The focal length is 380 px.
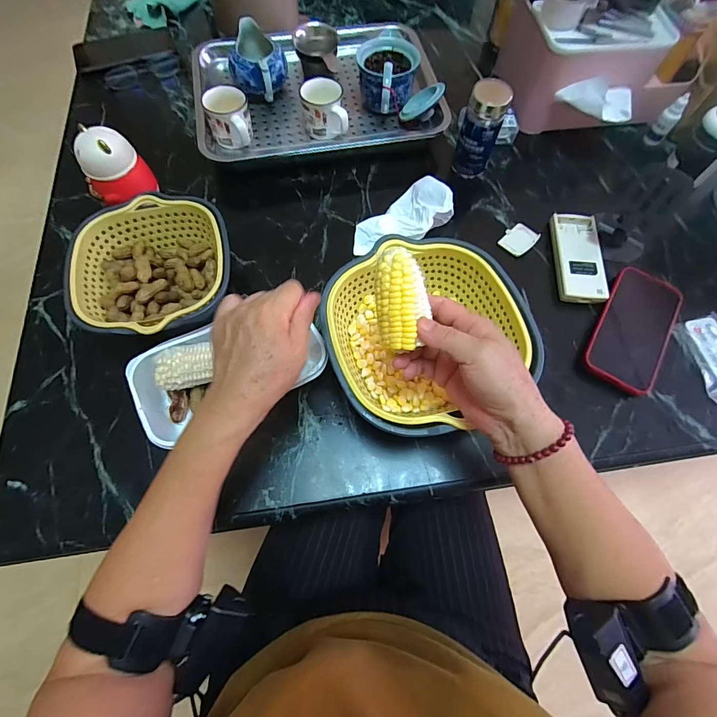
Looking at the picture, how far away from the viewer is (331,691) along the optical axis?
220mm

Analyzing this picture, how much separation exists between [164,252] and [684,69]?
78.1 centimetres

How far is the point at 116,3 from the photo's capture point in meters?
0.697

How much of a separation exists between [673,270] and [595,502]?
406 mm

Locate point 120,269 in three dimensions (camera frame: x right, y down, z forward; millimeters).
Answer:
(-266, -100, 423)

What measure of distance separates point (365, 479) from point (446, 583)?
0.560 feet

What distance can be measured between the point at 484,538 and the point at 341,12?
0.926m

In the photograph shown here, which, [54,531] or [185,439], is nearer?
[185,439]

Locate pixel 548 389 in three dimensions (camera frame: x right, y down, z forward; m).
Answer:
(0.220, 0.036, 0.437)

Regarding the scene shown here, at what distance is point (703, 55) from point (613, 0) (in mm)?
160

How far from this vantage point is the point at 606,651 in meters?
0.244

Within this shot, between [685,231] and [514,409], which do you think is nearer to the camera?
[514,409]

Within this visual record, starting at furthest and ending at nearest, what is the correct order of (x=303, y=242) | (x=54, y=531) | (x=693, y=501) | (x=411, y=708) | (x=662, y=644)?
(x=693, y=501) → (x=303, y=242) → (x=54, y=531) → (x=662, y=644) → (x=411, y=708)

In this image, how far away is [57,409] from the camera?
416 millimetres

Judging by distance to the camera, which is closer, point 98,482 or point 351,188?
point 98,482

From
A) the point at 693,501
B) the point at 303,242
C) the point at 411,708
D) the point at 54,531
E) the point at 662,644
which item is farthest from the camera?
the point at 693,501

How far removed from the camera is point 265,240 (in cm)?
50.5

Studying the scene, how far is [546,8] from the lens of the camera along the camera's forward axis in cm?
51.3

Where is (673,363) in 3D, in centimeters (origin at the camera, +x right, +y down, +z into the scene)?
(37.4, 0.6, 44.9)

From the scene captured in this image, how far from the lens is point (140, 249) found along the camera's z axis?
0.450 m

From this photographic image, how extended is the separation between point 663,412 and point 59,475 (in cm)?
65.6

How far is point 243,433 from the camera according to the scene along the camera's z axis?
0.907ft

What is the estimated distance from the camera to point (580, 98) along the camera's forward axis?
51.0 cm
